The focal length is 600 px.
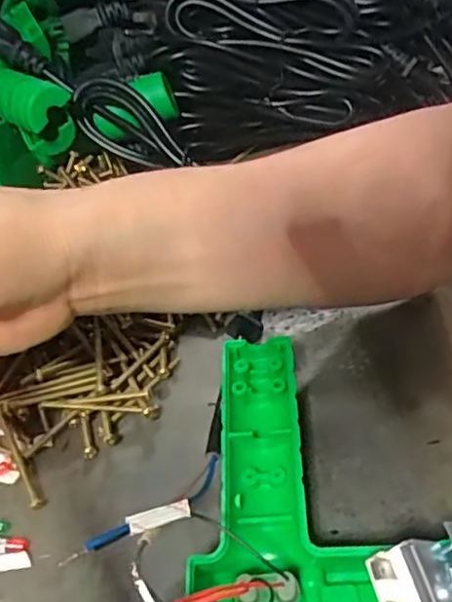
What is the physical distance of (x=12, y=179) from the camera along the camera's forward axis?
37.8 cm

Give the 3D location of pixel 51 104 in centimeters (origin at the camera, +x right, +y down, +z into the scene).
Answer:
(-10.4, -11.7, 36.4)

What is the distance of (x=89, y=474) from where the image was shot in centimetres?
29.2

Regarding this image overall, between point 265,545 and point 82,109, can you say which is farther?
point 82,109

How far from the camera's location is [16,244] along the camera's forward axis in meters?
0.197

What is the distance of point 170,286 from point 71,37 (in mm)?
328

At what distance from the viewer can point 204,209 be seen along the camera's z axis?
9.14 inches

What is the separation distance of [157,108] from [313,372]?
209 millimetres

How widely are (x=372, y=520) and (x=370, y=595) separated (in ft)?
0.113

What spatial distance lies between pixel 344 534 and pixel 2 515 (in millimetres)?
155

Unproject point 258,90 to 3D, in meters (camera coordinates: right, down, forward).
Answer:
(0.024, -0.154, 0.436)

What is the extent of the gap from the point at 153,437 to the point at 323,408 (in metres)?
0.085

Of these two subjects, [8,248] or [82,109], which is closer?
[8,248]

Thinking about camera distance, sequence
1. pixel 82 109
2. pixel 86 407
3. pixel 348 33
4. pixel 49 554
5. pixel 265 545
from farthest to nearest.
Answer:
pixel 348 33 → pixel 82 109 → pixel 86 407 → pixel 49 554 → pixel 265 545

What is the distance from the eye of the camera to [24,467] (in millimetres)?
295

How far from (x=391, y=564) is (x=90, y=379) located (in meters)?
0.177

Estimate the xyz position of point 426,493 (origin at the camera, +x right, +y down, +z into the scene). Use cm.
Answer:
(8.9, 8.5, 26.3)

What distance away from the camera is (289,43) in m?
0.429

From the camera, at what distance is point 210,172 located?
24.1 cm

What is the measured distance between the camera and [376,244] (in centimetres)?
26.3

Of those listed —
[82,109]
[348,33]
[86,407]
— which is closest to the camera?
[86,407]

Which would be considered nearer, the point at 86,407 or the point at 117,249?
the point at 117,249

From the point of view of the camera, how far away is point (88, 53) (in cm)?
47.9
